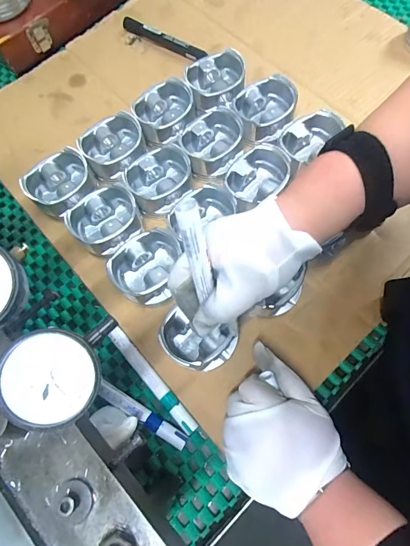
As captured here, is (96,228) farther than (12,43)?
No

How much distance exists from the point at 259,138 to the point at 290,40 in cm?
19.8

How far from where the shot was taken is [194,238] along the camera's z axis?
22.3 cm

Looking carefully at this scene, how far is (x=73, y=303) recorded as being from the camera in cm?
40.1

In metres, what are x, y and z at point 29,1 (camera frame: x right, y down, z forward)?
(-0.259, -0.400, 0.508)

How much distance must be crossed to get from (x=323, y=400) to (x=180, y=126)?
35.6cm

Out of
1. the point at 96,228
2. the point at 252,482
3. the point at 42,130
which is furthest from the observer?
the point at 42,130

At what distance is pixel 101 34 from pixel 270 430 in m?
0.595

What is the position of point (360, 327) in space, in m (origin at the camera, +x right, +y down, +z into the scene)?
(0.162, 0.057, 0.361)

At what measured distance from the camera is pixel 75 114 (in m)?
0.485

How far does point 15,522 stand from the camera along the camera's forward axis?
194 millimetres

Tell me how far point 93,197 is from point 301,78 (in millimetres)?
326

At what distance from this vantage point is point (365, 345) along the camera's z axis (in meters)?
0.359

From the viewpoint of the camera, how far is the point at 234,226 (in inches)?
10.34

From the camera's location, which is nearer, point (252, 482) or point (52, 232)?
point (252, 482)

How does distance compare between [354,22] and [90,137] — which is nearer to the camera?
[90,137]

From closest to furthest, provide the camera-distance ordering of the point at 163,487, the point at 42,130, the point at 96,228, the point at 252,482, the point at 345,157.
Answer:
the point at 345,157, the point at 252,482, the point at 163,487, the point at 96,228, the point at 42,130

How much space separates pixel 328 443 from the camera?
279 millimetres

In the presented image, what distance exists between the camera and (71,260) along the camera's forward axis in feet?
1.340

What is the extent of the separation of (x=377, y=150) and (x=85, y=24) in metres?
0.534

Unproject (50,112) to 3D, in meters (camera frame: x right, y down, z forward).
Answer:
(-0.220, -0.228, 0.492)

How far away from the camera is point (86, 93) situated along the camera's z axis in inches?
19.61
